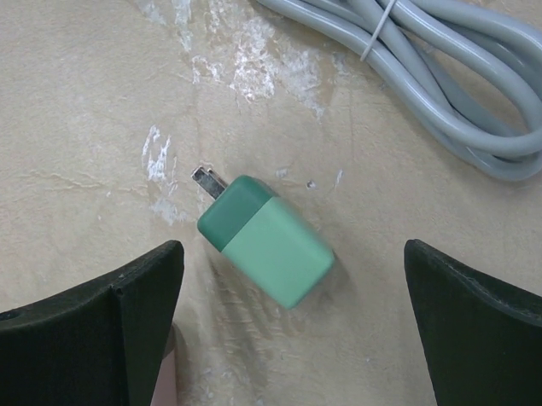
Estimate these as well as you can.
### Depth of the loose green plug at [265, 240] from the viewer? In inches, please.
4.9

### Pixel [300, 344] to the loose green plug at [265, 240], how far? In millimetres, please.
66

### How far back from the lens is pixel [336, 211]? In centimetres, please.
16.3

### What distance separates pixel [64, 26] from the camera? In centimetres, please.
18.2

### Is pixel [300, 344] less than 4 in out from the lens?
no

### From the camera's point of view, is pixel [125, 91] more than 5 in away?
yes

